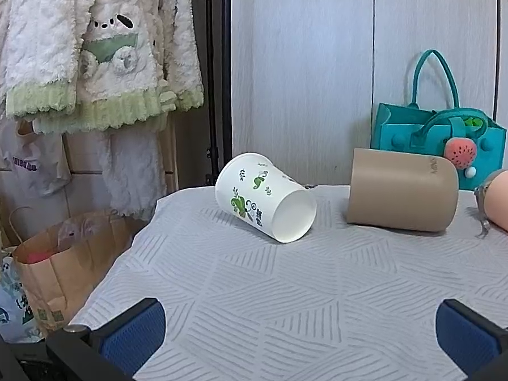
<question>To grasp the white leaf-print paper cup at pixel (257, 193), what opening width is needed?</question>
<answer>Around 5.6 centimeters, I'd say.</answer>
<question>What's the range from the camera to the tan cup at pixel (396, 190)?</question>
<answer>The depth is 37.9 centimeters.</answer>
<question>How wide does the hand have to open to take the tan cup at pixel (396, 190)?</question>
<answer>About 7.1 centimeters.</answer>
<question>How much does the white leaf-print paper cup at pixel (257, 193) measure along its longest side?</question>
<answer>close to 9.9 centimeters</answer>
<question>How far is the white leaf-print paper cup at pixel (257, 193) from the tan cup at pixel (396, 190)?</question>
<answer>I'd say 12.6 centimeters.</answer>
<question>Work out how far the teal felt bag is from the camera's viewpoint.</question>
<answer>That's 83.1 centimeters.</answer>
